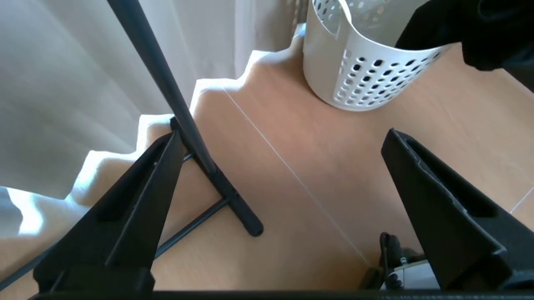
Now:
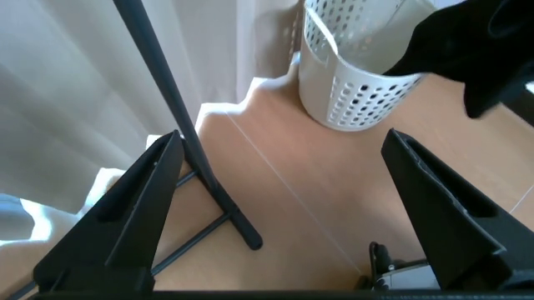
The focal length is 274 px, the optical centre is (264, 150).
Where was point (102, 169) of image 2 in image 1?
[91, 152]
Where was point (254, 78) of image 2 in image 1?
[254, 52]
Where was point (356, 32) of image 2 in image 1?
[367, 1]
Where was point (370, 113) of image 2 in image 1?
[381, 92]
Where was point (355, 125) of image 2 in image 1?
[363, 104]
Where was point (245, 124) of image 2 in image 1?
[244, 101]
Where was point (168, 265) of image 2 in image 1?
[164, 251]
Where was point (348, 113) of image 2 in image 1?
[357, 91]
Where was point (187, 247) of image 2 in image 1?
[184, 234]
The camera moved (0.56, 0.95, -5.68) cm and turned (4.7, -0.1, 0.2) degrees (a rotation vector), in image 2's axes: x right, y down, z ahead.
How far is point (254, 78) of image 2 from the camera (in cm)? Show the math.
In image 1: (254, 52)
Lens distortion: small
With the camera's turn undone = (254, 52) rotated by (-4.7, 0.1, -0.2) degrees = (254, 77)
Disparity in y = 77 − 78 = -1 px, too small to triangulate
Depth ≈ 96.9 cm
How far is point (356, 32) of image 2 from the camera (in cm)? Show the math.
In image 1: (367, 1)
Lens distortion: small
With the camera's turn undone = (367, 1) rotated by (-4.7, 0.1, -0.2) degrees = (363, 29)
Disparity in x = 363 − 356 = 7 px, too small to triangulate
Depth ≈ 94.2 cm
